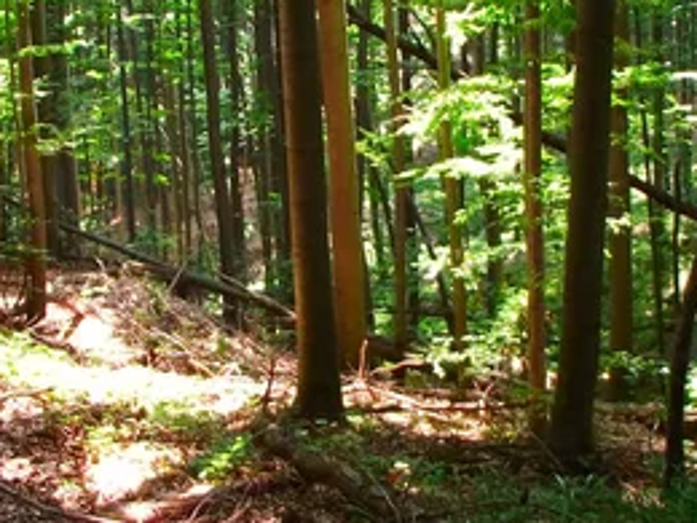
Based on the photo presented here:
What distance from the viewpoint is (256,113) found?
1939 cm

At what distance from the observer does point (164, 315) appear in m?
12.2

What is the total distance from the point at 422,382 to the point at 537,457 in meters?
4.15

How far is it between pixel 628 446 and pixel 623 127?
320 centimetres

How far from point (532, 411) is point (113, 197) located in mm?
27304

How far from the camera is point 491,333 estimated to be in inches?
420

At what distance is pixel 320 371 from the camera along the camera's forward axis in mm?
7520

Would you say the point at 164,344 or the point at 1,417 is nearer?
the point at 1,417

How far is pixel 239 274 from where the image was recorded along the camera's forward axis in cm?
1824

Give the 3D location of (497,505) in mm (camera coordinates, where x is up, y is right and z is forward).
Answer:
(-1376, 832, 5564)

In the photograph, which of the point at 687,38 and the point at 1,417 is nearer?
the point at 1,417

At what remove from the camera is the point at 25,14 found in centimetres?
990

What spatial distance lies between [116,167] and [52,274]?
12056 mm

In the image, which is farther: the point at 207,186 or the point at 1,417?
the point at 207,186

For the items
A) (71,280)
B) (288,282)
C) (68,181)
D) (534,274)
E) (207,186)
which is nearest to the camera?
(534,274)

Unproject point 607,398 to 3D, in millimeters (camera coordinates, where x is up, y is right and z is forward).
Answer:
(-1774, 3361, 12873)

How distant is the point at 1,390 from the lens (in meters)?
7.90

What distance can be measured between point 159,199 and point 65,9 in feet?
30.3

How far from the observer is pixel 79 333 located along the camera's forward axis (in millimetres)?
10555

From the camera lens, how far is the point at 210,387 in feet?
30.8

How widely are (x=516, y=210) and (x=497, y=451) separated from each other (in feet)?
8.89

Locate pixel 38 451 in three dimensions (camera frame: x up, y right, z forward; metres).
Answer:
(-1.37, -2.23, 6.86)

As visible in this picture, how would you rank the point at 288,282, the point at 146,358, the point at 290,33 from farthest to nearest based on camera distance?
the point at 288,282
the point at 146,358
the point at 290,33
